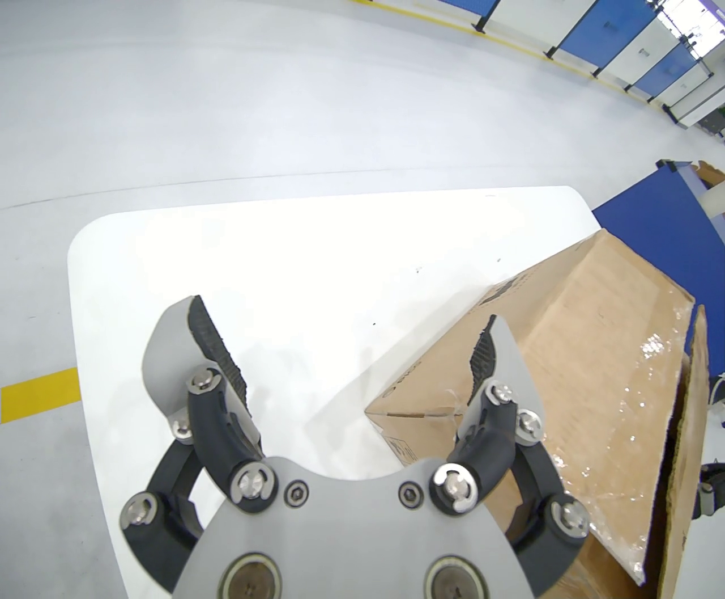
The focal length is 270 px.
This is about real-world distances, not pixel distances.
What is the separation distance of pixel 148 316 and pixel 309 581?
0.284 meters

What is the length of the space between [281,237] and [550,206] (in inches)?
24.01

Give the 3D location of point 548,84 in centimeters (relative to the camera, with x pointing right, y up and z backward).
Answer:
(227.7, 255.1, -291.9)

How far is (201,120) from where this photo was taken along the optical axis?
1.156 meters

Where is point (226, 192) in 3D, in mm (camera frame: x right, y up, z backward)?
(-507, 452, -1079)

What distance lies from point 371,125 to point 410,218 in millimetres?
1422

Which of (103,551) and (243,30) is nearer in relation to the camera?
(103,551)

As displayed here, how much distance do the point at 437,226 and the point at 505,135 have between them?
227.8cm

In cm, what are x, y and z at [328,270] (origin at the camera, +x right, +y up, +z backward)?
(-2.9, 4.3, -34.1)

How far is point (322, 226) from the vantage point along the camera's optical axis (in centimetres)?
36.1

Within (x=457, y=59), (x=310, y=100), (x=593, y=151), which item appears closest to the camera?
(x=310, y=100)

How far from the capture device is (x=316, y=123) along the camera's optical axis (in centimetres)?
138.5

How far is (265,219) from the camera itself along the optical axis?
33.5 cm

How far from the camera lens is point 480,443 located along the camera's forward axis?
6.9 cm

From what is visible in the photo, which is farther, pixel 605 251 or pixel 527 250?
pixel 527 250

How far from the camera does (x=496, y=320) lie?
4.37 inches

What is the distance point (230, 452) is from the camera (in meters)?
0.064

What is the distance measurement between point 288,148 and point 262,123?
0.174 meters

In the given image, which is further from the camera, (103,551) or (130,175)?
(130,175)

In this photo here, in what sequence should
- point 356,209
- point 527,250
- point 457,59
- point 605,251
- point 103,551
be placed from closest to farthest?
point 605,251 → point 356,209 → point 527,250 → point 103,551 → point 457,59

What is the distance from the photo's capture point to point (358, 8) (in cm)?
200.6

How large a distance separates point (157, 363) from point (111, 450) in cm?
22.0

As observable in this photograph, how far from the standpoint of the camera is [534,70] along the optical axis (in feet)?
9.544
